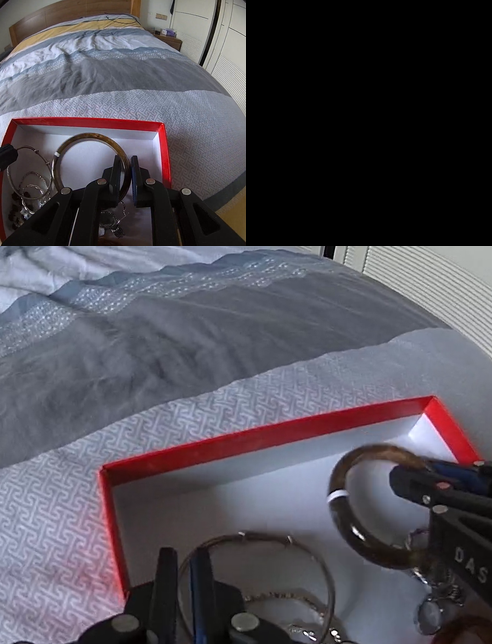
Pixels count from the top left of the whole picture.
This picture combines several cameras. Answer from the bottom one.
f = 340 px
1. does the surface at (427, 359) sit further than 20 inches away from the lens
No
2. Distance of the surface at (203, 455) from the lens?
Close to 5.7 inches.
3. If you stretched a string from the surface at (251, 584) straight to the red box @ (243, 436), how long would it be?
About 2.6 inches apart.
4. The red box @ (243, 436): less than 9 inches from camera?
Yes
